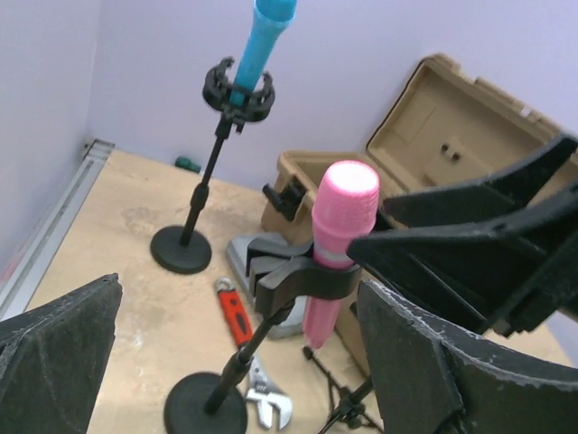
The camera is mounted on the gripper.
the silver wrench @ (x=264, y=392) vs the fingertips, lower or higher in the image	lower
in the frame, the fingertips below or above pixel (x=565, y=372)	above
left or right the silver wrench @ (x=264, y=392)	right
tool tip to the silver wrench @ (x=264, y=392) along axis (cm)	10
